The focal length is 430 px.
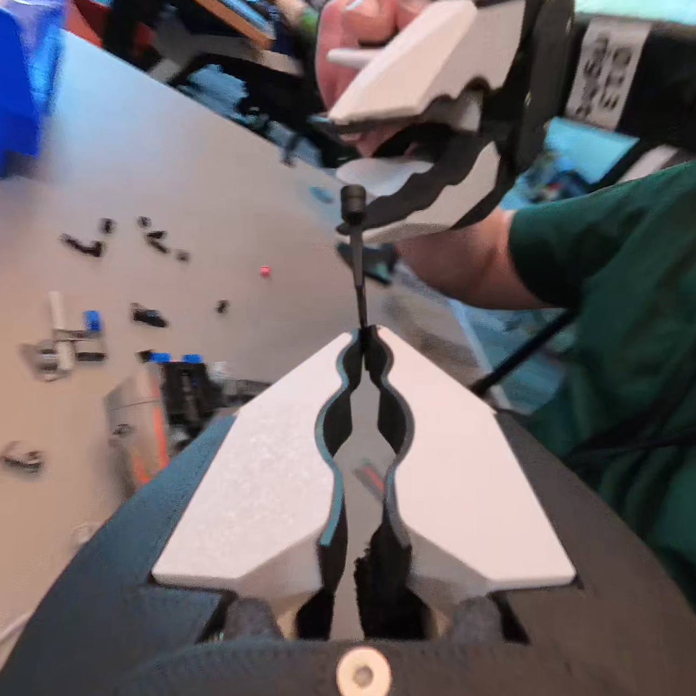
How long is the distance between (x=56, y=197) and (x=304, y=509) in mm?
336

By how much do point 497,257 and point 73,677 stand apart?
443mm

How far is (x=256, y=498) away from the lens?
0.07 m

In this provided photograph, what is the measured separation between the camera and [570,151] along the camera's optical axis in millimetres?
3311

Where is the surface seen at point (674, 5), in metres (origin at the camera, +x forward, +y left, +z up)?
(3.235, -2.381, 2.462)

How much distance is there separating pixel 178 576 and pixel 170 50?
1.99m

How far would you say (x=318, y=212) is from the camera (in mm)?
547

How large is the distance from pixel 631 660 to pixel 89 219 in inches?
14.38

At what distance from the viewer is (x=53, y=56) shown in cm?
34.0

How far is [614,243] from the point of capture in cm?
35.9

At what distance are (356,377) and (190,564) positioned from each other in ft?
0.23

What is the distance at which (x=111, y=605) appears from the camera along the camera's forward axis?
59 millimetres

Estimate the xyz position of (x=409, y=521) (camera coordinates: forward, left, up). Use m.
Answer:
(0.069, -0.010, -0.029)

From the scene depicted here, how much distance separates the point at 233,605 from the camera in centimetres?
5.9

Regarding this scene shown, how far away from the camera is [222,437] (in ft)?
0.29

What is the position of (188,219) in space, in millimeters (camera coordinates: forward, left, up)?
(386, 134, 106)

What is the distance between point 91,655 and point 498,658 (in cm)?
5.0

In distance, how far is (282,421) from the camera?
0.09m
